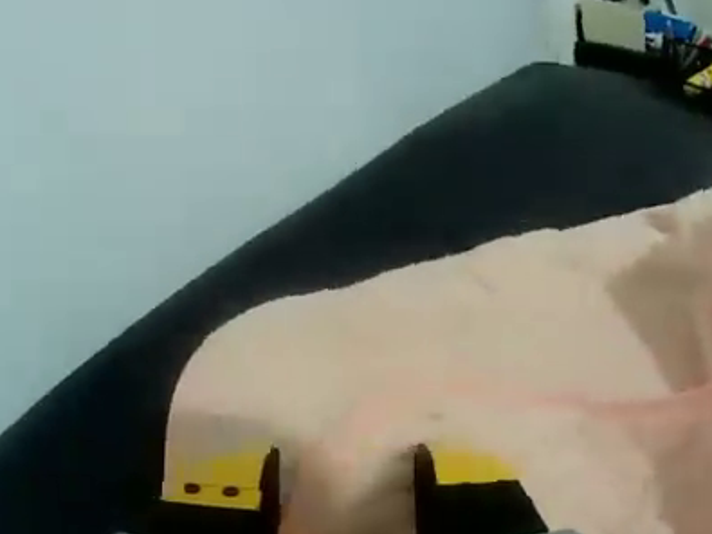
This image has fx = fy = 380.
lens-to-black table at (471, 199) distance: 9.1 inches
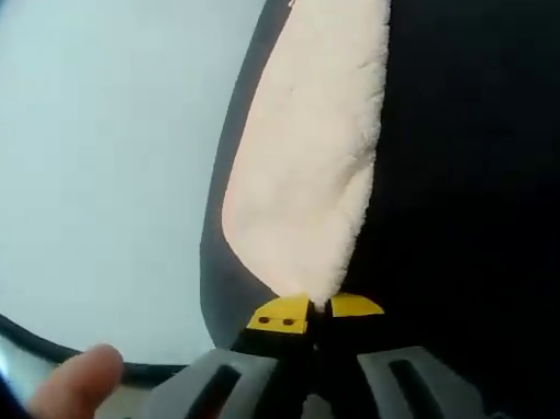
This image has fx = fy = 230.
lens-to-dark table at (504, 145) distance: 1.9 inches
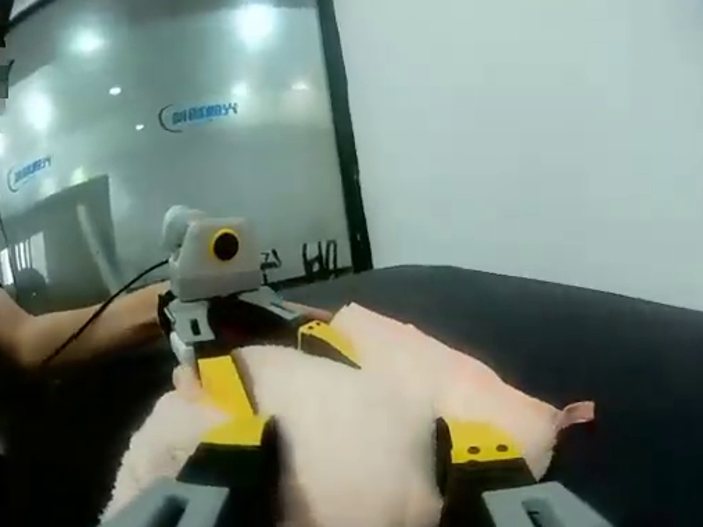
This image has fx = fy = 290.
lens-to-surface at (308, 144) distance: 32.3 inches
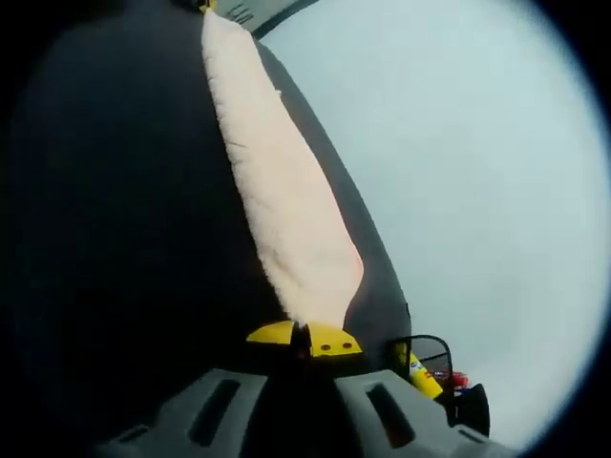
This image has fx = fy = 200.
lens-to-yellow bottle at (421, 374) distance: 7.1 inches
